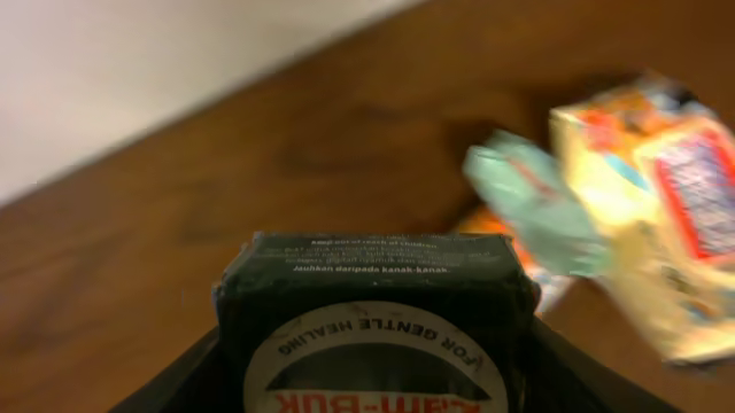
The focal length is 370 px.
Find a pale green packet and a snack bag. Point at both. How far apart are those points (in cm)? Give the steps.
Pale green packet: pixel (511, 172), depth ≈ 25.2 cm
Snack bag: pixel (641, 141), depth ≈ 25.5 cm
Gap in the image plane ≈ 9.4 cm
Depth gap = 25.5 - 25.2 = 0.3 cm
Total distance = √(gap in the image plane² + depth gap²) = √(9.4² + 0.3²) = 9.4 cm
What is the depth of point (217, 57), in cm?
27.4
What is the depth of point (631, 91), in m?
0.259
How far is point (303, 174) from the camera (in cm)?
29.9
